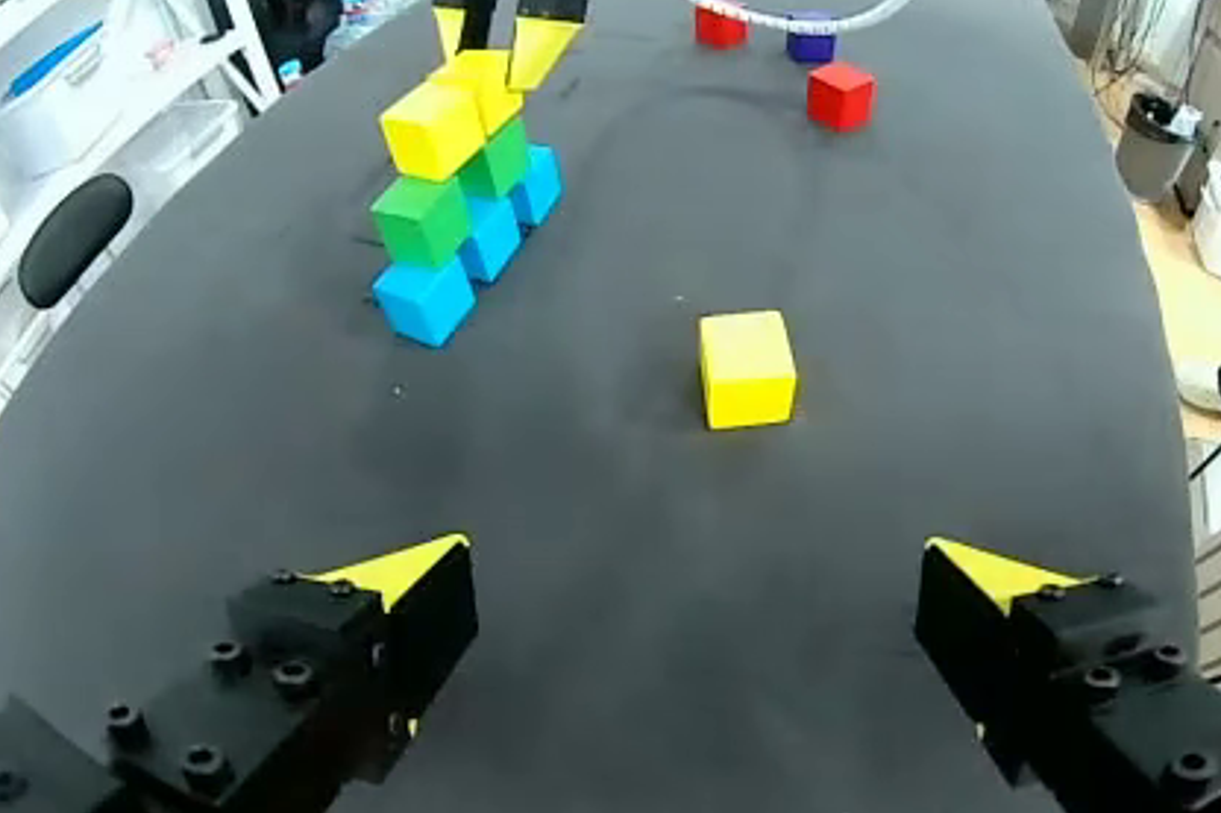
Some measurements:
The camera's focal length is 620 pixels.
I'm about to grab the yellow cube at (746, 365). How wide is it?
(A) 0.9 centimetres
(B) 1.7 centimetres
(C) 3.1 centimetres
(C)
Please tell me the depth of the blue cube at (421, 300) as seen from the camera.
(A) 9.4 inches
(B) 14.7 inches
(A)
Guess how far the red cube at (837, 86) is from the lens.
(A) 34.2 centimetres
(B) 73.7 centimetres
(A)
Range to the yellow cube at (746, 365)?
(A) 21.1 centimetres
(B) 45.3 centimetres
(A)
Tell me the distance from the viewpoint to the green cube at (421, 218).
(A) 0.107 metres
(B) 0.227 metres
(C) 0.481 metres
(B)
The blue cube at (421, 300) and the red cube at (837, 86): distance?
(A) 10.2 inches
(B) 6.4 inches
(A)
